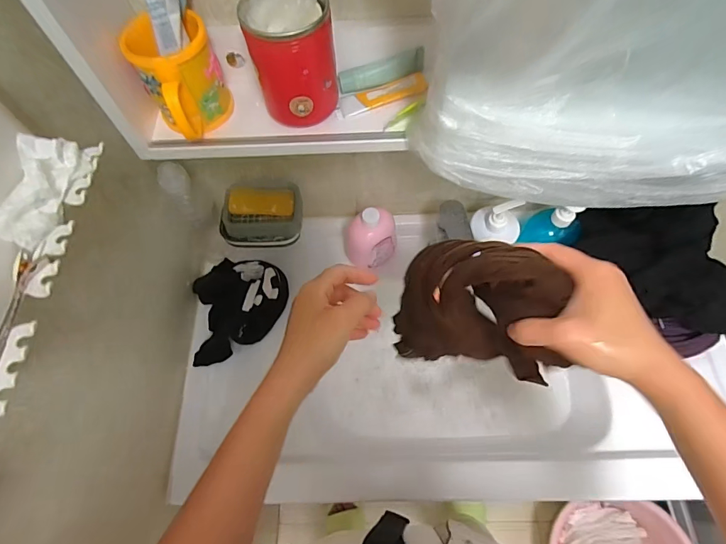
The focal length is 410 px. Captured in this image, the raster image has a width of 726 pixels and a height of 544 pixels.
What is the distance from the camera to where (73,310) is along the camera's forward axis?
16.59 inches

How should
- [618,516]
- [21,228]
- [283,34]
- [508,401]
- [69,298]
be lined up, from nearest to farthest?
[21,228]
[283,34]
[69,298]
[508,401]
[618,516]

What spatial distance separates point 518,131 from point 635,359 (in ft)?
0.707

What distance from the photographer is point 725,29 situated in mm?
304

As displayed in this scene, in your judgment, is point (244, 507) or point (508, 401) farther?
point (508, 401)

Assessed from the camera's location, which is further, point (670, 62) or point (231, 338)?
point (231, 338)

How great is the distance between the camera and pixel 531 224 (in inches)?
28.07

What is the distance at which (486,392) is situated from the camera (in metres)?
0.719

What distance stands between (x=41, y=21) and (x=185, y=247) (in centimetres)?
41.0

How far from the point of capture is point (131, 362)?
525mm

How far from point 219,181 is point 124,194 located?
17.3cm

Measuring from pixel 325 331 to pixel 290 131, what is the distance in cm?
24.7

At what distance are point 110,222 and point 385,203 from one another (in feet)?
1.418

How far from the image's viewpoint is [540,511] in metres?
1.200

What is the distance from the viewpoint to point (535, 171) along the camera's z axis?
1.385 feet

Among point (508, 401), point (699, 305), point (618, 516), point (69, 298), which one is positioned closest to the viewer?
point (69, 298)

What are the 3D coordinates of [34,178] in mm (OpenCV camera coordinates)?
(-245, -70, 304)

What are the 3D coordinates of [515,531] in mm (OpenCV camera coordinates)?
(447, 758, 1192)

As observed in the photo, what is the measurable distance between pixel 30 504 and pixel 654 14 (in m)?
0.650

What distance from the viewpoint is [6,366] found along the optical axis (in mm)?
269

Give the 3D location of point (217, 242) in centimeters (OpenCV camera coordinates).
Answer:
(-28.1, -5.7, 79.0)

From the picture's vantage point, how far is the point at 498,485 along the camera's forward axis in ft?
2.219

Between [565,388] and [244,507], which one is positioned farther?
[565,388]
